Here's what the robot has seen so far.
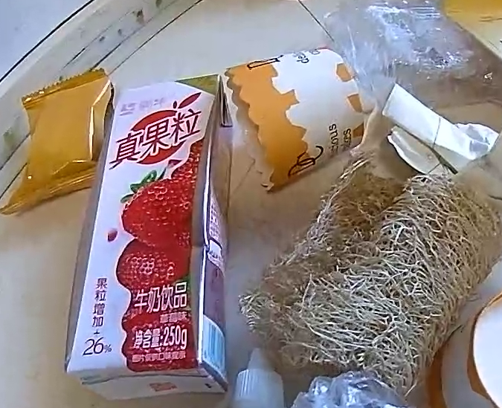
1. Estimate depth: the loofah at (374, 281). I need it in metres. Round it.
0.14
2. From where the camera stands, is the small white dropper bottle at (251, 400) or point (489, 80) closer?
small white dropper bottle at (251, 400)
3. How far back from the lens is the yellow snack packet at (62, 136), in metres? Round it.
0.22
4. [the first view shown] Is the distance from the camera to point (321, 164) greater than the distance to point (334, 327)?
Yes
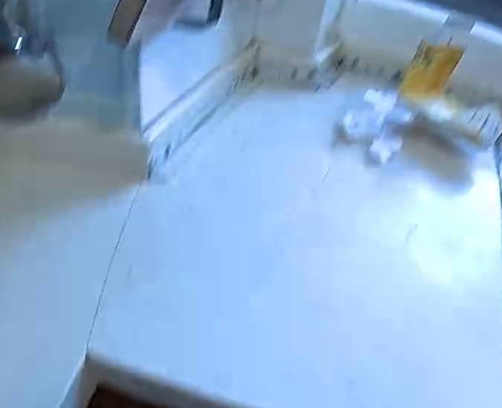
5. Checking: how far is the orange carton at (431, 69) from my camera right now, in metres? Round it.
0.53
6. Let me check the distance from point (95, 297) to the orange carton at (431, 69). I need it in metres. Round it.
0.45
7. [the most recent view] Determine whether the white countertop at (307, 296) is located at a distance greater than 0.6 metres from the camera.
No
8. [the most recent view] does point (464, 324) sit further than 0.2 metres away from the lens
Yes
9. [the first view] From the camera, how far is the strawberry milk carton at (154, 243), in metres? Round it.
0.16
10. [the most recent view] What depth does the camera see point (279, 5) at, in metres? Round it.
0.57
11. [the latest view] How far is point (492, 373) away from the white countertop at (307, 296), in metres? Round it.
0.15
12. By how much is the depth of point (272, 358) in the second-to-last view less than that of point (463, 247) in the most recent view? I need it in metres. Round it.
0.23
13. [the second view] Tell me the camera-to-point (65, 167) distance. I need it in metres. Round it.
0.45
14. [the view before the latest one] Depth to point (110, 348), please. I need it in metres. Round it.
0.14
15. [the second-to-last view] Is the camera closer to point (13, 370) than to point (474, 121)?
Yes
